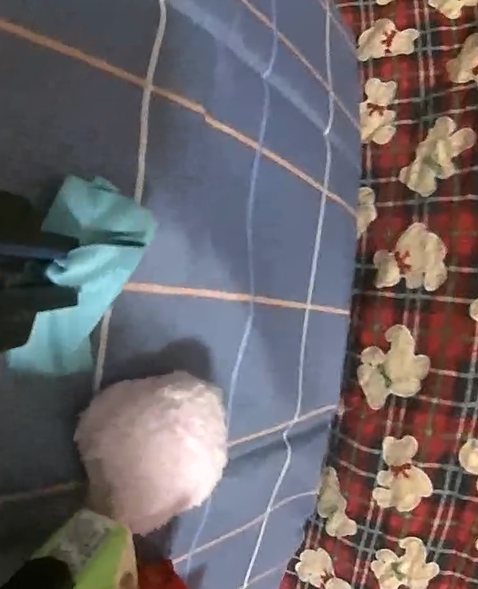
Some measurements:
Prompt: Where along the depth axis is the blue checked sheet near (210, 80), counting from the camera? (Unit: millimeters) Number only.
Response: 193

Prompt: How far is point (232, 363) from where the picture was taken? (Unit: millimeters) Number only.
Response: 233

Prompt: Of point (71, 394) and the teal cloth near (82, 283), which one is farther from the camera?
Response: point (71, 394)

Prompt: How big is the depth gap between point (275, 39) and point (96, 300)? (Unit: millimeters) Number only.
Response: 118

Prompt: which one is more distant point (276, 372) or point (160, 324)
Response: point (276, 372)

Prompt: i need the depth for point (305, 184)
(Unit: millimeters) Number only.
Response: 285

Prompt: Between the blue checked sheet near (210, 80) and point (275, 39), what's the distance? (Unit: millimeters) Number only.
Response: 86

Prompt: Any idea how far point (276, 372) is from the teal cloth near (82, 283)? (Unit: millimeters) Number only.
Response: 188

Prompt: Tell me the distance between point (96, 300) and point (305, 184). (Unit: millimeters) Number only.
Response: 204

